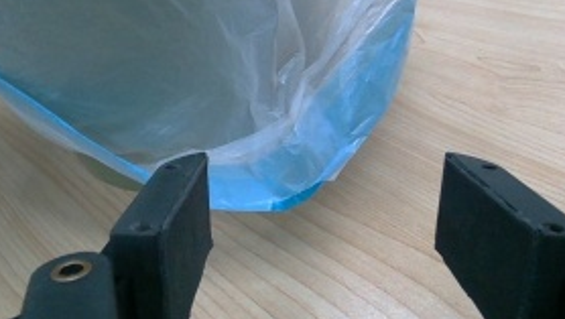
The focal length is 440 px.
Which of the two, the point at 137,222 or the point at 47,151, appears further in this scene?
the point at 47,151

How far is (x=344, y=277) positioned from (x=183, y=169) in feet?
0.355

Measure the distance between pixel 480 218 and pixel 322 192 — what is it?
0.133 meters

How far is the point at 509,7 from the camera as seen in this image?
0.312m

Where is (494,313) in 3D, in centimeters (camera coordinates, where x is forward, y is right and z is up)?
(8.0, 3.9, -2.8)

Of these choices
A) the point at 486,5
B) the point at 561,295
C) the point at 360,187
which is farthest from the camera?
the point at 486,5

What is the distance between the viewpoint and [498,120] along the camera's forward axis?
0.230 meters

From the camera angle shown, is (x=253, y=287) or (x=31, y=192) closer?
(x=253, y=287)

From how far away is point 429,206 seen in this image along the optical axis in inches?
7.81

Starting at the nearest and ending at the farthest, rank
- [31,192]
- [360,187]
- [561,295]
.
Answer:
1. [561,295]
2. [360,187]
3. [31,192]

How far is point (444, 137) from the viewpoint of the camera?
22.9cm

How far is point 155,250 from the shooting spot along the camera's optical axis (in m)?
0.069

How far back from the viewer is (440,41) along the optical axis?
295mm

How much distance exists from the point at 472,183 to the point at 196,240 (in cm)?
5.7

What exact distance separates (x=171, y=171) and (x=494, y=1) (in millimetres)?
314

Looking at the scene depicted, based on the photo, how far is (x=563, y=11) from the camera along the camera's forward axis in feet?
0.970

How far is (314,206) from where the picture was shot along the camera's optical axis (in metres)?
0.211

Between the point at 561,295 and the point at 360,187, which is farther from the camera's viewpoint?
the point at 360,187

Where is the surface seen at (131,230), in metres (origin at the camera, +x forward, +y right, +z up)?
(0.071, -0.024, -0.011)

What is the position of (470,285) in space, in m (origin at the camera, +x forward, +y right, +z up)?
(0.089, 0.038, -0.026)

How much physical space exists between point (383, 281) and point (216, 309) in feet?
0.223

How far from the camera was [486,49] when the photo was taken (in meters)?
0.279

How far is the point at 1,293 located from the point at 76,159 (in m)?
0.091
